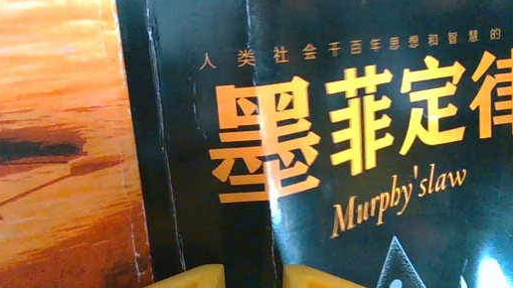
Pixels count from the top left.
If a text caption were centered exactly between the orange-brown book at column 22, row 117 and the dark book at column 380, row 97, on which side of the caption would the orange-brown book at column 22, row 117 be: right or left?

left

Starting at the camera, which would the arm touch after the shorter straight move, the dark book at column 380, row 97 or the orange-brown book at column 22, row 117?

the orange-brown book

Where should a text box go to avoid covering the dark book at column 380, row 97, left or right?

left

